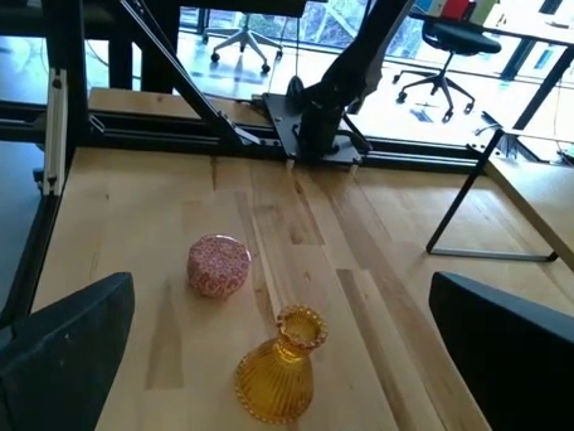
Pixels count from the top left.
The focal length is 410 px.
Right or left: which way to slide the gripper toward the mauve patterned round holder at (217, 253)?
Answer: Left.
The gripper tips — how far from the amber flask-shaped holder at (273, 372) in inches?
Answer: Approx. 9.4 in.
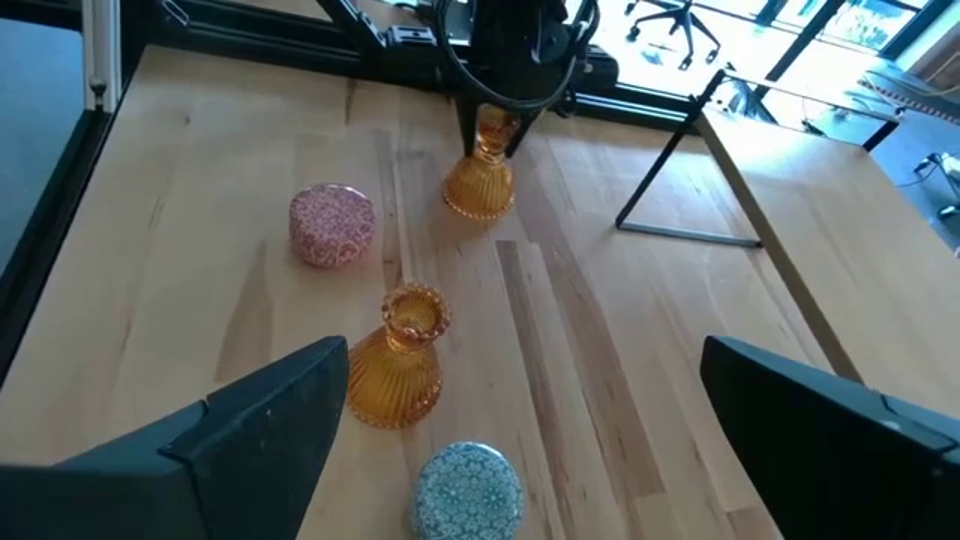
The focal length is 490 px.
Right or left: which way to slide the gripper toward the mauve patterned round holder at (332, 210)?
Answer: Left.
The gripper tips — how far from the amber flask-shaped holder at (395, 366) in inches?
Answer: Approx. 8.0 in.
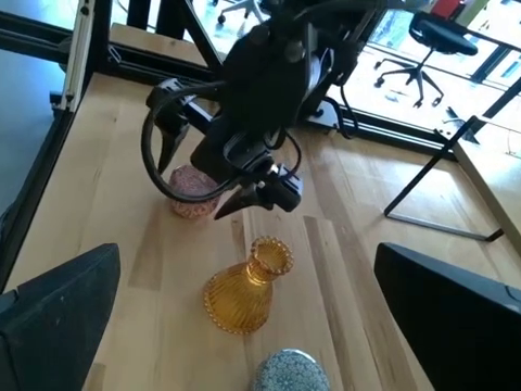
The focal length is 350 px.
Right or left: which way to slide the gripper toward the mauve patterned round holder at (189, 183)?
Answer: Left.
